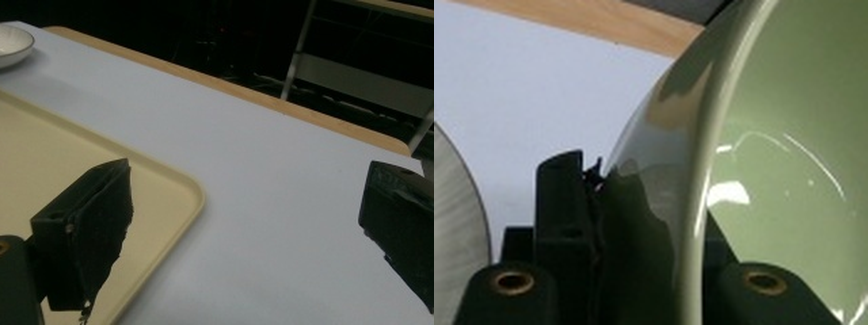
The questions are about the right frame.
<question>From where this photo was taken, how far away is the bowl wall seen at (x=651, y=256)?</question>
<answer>Approx. 7.8 centimeters</answer>
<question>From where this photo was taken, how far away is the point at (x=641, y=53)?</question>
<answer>Approx. 43.9 centimeters</answer>
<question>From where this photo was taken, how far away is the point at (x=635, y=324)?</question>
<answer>Approx. 7.9 centimeters</answer>
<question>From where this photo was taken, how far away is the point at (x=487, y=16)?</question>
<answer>Approx. 34.5 centimeters</answer>
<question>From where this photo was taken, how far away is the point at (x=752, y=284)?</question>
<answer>Approx. 7.6 centimeters</answer>
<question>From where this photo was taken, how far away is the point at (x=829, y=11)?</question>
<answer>Approx. 14.1 centimeters</answer>
